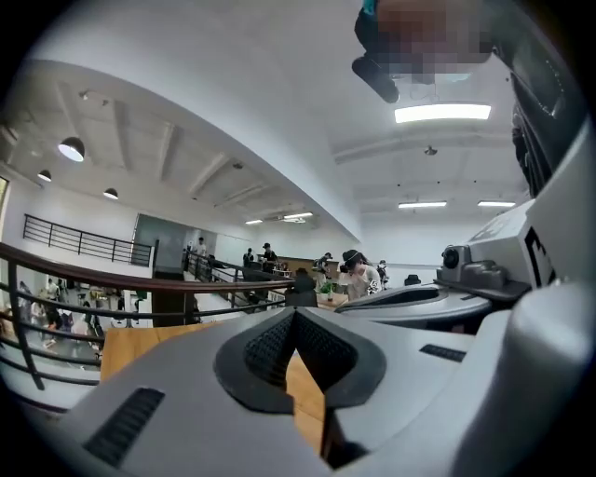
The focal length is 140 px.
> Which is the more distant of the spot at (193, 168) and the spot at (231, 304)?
The spot at (193, 168).
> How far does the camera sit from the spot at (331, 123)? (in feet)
6.7 ft.
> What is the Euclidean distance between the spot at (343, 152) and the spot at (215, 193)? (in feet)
15.7 ft.
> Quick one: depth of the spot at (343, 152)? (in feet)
8.1 ft.
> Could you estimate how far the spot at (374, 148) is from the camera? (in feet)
7.3 ft.
